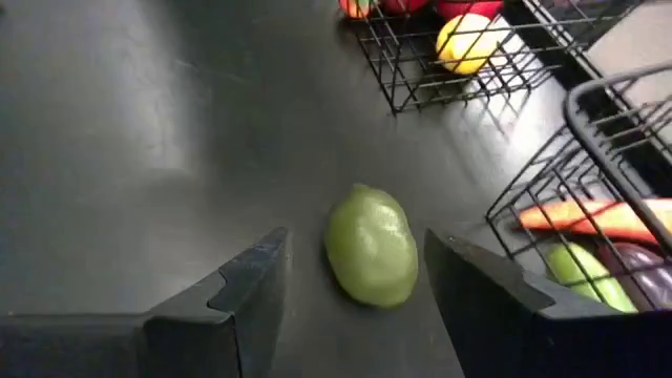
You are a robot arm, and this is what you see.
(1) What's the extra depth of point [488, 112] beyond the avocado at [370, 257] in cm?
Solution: 12.3
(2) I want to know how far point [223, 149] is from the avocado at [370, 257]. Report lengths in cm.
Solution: 14.3
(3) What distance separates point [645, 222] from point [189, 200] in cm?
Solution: 24.8
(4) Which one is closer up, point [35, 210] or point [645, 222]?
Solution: point [645, 222]
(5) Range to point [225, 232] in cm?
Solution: 23.2
